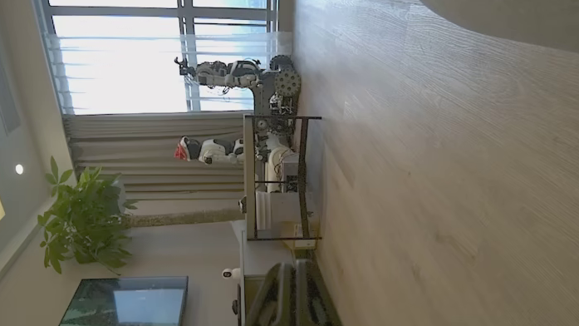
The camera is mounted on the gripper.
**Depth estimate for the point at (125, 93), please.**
399.3 centimetres or so.

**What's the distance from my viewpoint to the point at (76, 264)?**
About 336.8 centimetres from the camera.

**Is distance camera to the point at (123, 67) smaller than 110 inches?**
no

